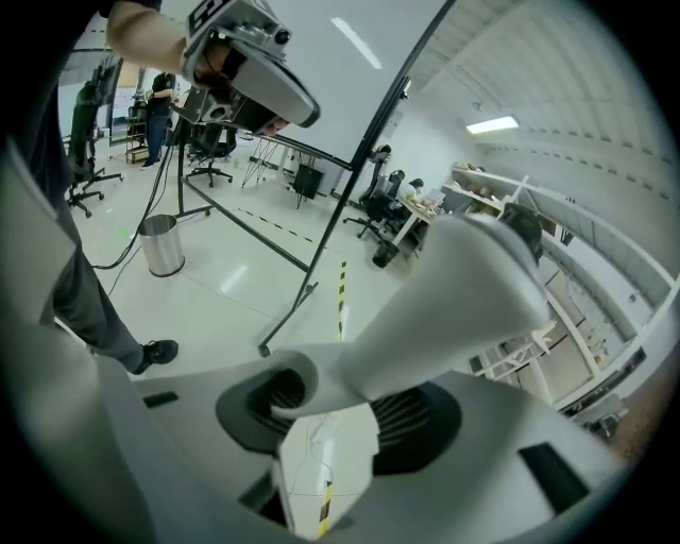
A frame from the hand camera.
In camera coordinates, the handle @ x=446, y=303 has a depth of 4.4 centimeters.
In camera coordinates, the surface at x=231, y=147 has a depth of 148.9 centimeters.
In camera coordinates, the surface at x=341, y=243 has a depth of 186.8 centimeters.
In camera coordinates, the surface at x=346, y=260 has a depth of 165.0 centimeters.
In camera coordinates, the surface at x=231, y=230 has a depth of 124.0 centimeters.
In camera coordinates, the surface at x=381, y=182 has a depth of 191.1 centimeters.
